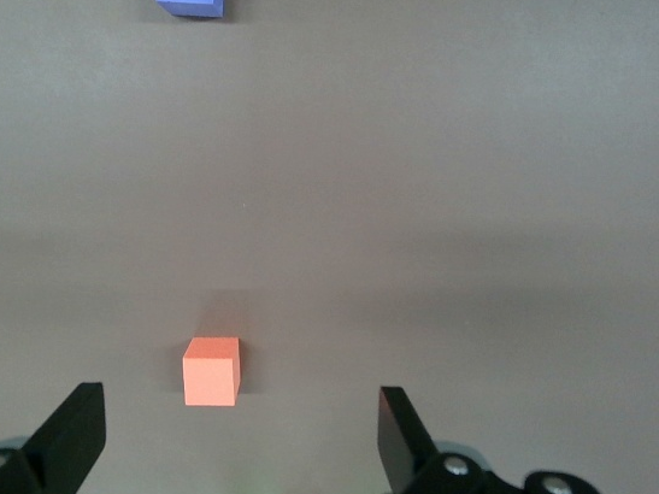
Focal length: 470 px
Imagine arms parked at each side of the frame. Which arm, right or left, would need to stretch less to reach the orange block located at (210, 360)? left
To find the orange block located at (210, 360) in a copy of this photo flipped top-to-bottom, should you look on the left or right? left
